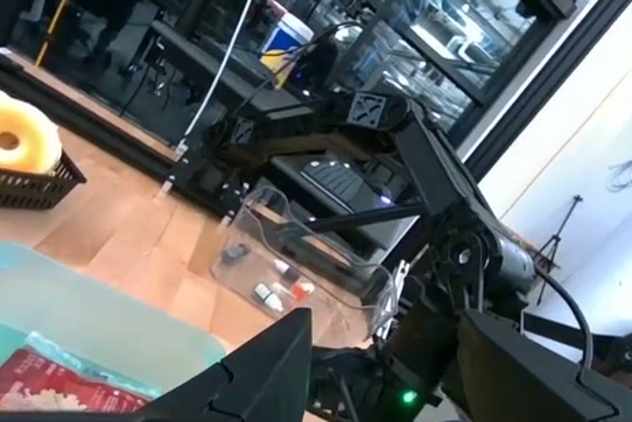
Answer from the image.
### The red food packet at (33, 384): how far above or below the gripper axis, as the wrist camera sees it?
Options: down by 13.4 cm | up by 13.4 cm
down by 13.4 cm

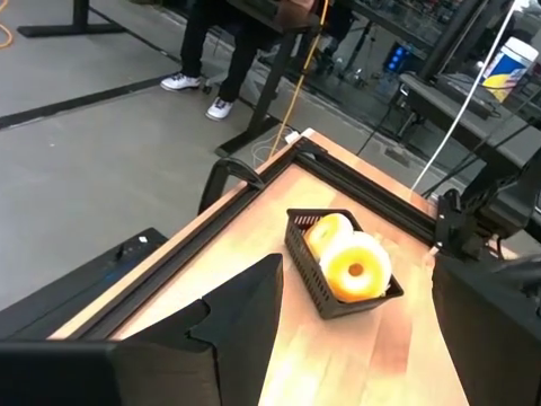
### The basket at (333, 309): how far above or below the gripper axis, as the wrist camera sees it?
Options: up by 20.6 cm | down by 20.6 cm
down by 20.6 cm

